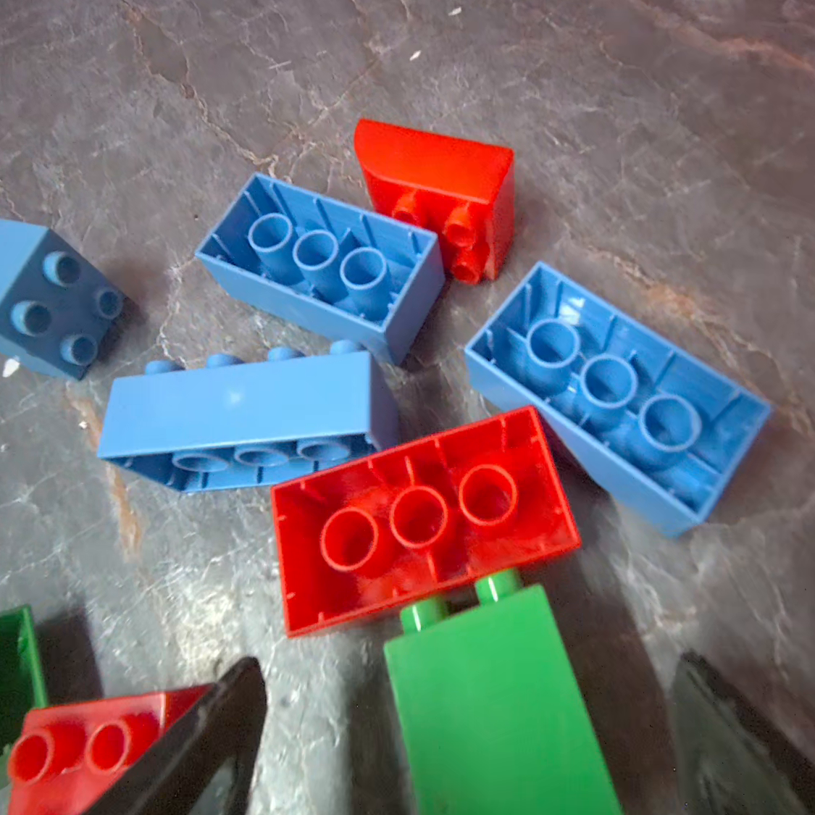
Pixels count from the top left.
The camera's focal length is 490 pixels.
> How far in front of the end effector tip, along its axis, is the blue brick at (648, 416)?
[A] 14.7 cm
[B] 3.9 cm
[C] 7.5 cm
B
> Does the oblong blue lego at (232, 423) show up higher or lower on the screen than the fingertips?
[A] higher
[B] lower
A
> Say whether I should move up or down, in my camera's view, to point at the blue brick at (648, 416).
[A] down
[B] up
B
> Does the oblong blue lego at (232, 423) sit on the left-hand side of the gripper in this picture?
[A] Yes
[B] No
A
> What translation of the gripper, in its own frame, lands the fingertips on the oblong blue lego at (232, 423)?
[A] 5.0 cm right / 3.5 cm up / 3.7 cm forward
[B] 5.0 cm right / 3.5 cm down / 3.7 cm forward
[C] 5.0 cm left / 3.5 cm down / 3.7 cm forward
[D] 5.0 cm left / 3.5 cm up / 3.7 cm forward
D
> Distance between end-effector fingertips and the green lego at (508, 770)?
1.7 cm
